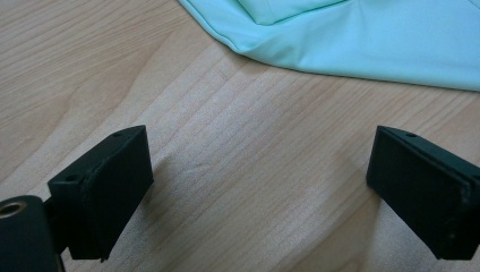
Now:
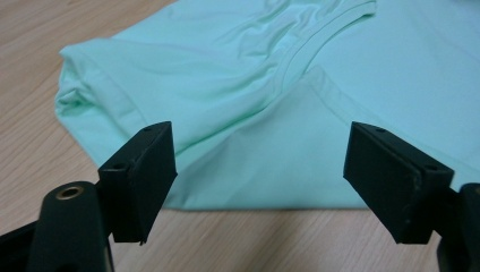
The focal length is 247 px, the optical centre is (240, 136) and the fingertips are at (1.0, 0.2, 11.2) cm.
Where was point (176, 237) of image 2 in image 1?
[288, 94]
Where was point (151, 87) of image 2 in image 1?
out of view
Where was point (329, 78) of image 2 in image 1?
out of view
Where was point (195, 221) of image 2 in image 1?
[310, 83]
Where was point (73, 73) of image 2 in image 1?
out of view
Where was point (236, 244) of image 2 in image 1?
[358, 110]
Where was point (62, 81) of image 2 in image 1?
out of view
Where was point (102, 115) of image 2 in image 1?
out of view
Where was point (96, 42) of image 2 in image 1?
out of view
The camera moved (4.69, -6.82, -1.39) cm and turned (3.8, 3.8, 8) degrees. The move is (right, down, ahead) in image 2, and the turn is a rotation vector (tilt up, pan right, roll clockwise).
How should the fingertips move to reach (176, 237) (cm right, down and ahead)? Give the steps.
Match in image 1: (288, 94)
Lens distortion: small
Corrected for the turn = (288, 94) rotated by (-3.8, -3.8, -8) degrees = (266, 106)
Shift in y = 106 − 237 = -131 px
Pixels from centre = 106 − 136 = -30 px
Depth = (focal length × move down − pixels from centre × move ahead) / shift = (247 × (-6.82) − (-30) × (-1.39)) / (-131) = (-1684.54 − 41.7) / (-131) = -1726.24 / (-131) = 13.2 cm
Right of the camera = (x − centre x) × depth / focal length = (176 − 240) × 13.2 / 247 = -3.4 cm
Down from the camera = (y − centre y) × depth / focal length = (237 − 136) × 13.2 / 247 = 5.4 cm
From the fingertips = (right, down, depth) − fingertips = (-3.4, 5.4, 13.2) − (1.0, 0.2, 11.2) = (-4.4, 5.2, 2.0) cm
If I closed now, would that point be between the fingertips? no
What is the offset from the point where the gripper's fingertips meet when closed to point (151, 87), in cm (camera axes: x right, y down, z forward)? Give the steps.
Match in image 1: out of view, so can't triangulate
Depth ≈ 17.8 cm
Right of the camera = (x − centre x) × depth / focal length = (151 − 240) × 17.8 / 247 = -6.4 cm
Down from the camera = (y − centre y) × depth / focal length = (87 − 136) × 17.8 / 247 = -3.5 cm
From the fingertips = (right, down, depth) − fingertips = (-6.4, -3.5, 17.8) − (1.0, 0.2, 11.2) = (-7.4, -3.7, 6.6) cm
If I closed now, would that point be between the fingertips? no
